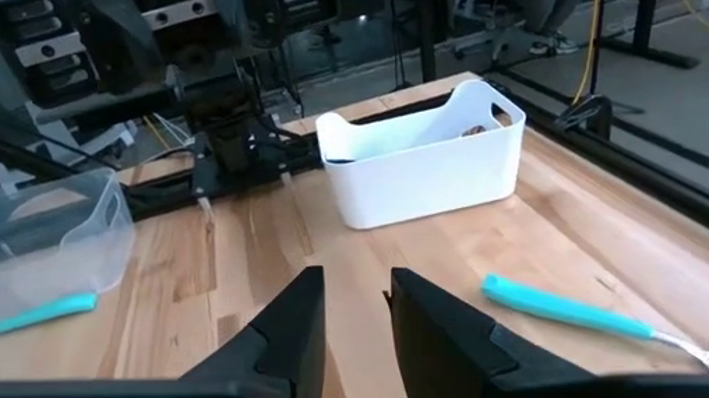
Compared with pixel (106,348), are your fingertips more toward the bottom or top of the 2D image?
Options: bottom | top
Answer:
top
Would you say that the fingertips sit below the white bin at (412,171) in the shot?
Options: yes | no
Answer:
yes
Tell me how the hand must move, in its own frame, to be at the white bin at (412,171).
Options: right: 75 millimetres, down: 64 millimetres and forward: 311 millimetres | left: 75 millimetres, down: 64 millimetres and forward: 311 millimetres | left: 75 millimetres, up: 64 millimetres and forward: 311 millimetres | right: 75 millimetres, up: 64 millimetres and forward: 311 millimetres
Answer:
right: 75 millimetres, down: 64 millimetres and forward: 311 millimetres
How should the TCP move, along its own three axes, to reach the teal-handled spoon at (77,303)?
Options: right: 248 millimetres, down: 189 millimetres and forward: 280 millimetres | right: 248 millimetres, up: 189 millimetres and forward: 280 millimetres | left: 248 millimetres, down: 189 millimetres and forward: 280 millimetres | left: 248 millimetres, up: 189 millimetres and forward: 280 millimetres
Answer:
left: 248 millimetres, down: 189 millimetres and forward: 280 millimetres
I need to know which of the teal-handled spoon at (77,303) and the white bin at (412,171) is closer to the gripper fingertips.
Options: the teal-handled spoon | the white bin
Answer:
the white bin
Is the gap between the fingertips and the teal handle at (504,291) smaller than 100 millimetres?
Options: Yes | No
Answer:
No
